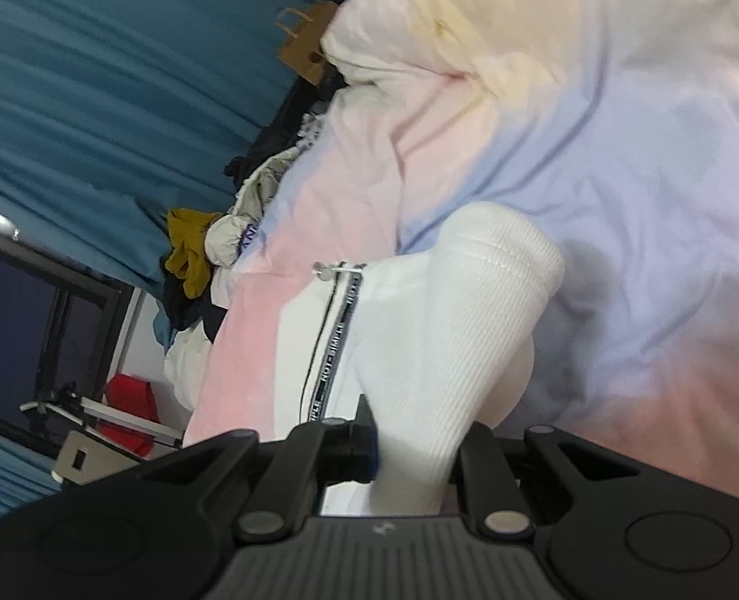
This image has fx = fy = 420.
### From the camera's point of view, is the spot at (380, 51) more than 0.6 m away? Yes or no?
No

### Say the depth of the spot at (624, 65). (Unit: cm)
Around 18.4 cm.

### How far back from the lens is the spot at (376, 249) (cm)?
Somewhere near 33.7 cm.

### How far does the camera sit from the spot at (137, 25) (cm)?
Its depth is about 119.4 cm.

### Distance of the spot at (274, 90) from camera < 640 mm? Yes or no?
No

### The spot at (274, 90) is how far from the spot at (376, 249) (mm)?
roughly 1443 mm

